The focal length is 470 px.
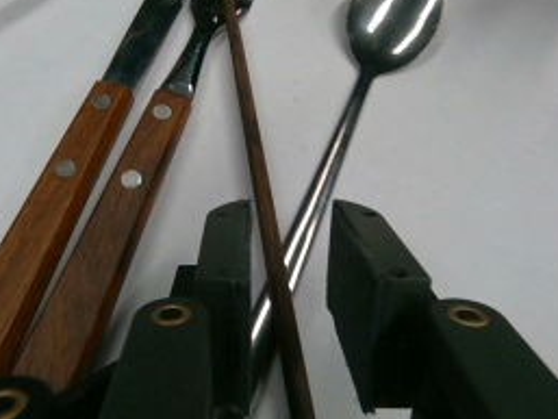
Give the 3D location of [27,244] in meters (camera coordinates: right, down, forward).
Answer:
(-0.066, 0.009, 0.118)

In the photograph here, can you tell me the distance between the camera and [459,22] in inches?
8.01

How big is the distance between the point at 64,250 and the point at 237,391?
71mm

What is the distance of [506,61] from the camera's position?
0.636 feet

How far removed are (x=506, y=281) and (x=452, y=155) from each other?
0.046 m

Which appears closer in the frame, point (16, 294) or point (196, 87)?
point (16, 294)

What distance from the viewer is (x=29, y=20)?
0.171 meters

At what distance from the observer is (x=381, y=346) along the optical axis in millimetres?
77

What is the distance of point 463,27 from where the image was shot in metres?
0.202

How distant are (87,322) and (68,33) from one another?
11.5 cm

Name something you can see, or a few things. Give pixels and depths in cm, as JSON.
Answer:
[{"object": "brown chopstick", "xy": [250, 135], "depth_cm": 15.4}, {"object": "wood-handled knife", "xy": [59, 200], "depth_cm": 12.5}, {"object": "steel spoon", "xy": [391, 5], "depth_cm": 18.1}]

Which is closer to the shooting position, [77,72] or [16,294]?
[16,294]

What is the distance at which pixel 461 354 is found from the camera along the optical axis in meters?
0.062

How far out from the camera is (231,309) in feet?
0.245

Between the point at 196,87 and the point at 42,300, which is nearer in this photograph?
the point at 42,300

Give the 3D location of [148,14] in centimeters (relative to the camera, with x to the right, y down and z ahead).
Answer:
(-5.0, -7.4, 17.6)

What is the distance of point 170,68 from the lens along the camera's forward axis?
0.167 meters

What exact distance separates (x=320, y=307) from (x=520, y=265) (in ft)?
0.210
